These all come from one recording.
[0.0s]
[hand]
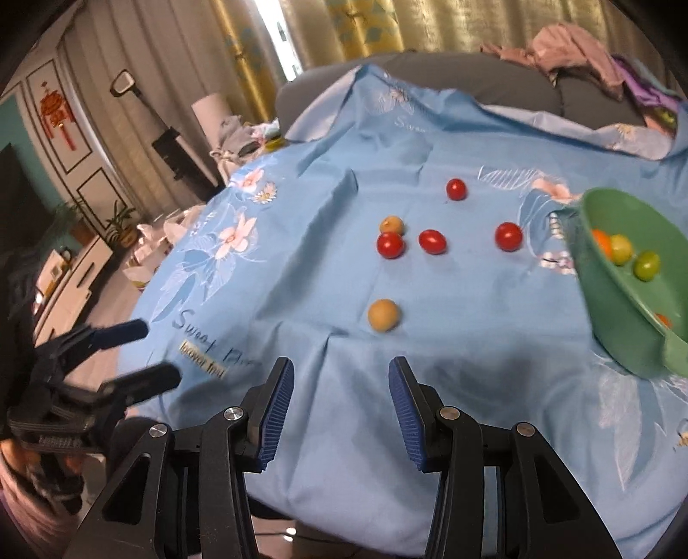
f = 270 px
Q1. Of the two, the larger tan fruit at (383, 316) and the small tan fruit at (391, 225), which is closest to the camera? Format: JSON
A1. {"result": "larger tan fruit"}

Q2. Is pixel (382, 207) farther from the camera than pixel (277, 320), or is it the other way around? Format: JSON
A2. {"result": "pixel (382, 207)"}

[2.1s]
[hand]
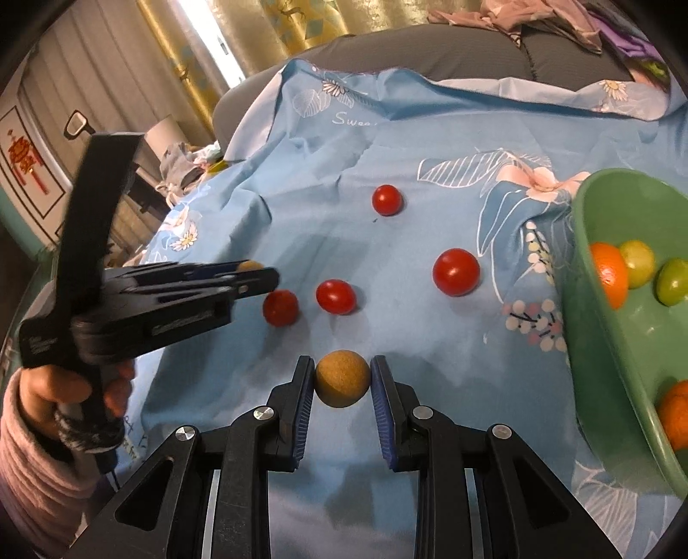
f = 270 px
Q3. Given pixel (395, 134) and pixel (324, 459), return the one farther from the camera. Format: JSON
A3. {"result": "pixel (395, 134)"}

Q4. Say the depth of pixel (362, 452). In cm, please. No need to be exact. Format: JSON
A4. {"result_cm": 13}

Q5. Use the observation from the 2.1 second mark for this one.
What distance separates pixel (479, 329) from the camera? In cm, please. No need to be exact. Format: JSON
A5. {"result_cm": 15}

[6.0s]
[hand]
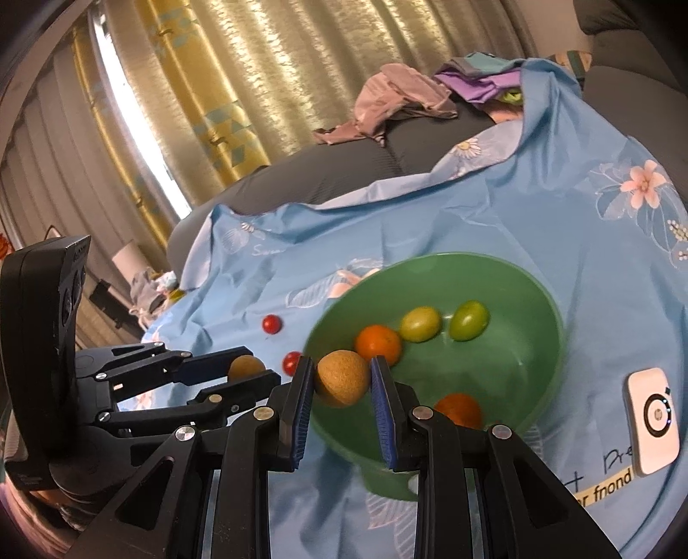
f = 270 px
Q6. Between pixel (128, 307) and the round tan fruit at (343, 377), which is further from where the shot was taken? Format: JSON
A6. {"result": "pixel (128, 307)"}

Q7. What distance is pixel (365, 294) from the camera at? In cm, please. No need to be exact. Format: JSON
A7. {"result_cm": 27}

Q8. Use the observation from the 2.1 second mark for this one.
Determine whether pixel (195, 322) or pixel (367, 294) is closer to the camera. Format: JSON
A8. {"result": "pixel (195, 322)"}

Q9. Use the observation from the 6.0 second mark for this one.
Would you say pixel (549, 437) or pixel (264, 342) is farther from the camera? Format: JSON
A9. {"result": "pixel (264, 342)"}

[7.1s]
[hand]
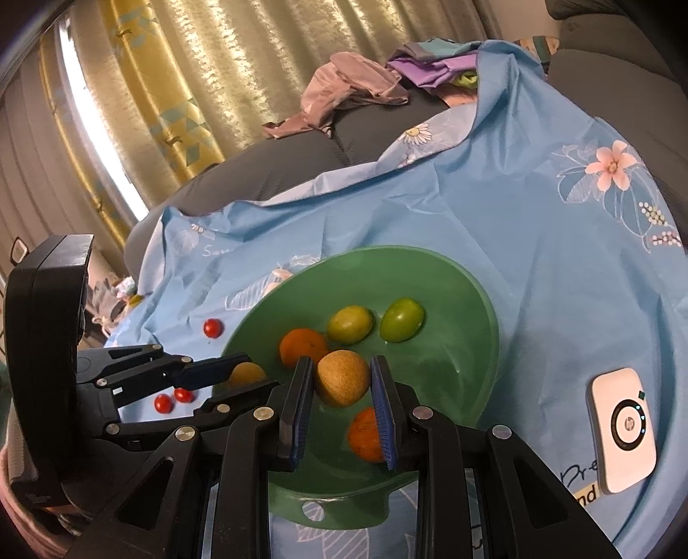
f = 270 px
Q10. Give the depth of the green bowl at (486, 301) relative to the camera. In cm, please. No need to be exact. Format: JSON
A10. {"result_cm": 14}

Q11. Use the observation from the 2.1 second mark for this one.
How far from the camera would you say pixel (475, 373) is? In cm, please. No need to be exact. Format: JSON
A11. {"result_cm": 13}

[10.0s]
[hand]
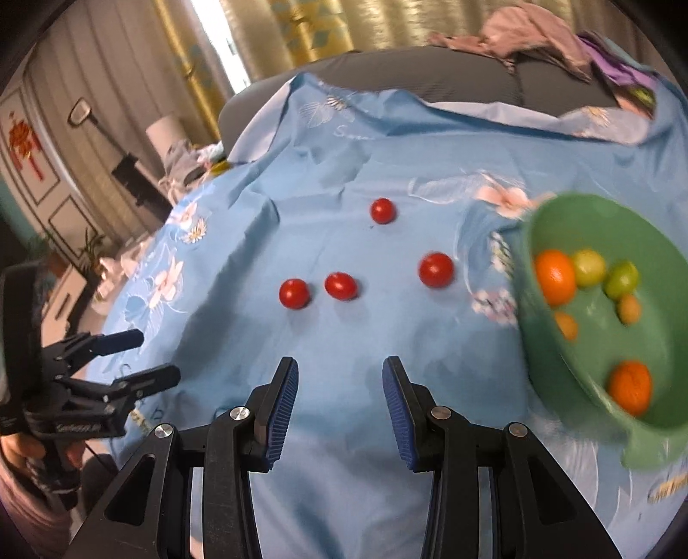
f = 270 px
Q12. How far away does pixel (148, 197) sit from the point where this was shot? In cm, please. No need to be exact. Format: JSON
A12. {"result_cm": 104}

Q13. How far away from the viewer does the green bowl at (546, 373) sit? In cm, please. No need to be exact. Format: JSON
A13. {"result_cm": 11}

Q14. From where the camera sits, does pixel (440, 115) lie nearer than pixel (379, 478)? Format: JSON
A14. {"result": false}

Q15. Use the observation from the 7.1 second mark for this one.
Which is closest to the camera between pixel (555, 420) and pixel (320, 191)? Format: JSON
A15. {"result": "pixel (555, 420)"}

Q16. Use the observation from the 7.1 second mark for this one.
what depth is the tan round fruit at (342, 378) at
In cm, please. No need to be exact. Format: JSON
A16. {"result_cm": 10}

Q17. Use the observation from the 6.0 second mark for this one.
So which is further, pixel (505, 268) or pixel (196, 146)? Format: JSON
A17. {"result": "pixel (196, 146)"}

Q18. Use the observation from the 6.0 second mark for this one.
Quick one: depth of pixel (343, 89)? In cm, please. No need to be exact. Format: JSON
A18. {"result_cm": 78}

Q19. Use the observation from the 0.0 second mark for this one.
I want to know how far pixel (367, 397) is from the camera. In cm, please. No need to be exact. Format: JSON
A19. {"result_cm": 17}

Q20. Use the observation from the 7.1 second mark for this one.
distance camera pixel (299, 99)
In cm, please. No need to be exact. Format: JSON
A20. {"result_cm": 78}

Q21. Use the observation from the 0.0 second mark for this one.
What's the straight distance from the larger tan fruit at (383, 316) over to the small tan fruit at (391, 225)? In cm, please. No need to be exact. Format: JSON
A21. {"result_cm": 12}

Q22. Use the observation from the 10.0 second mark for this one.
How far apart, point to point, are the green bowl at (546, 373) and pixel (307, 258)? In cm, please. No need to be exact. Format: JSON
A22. {"result_cm": 25}

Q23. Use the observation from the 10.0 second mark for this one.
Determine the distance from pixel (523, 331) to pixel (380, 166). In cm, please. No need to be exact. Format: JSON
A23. {"result_cm": 32}

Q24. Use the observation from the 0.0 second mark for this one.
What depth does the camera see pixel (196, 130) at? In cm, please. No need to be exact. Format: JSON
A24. {"result_cm": 110}

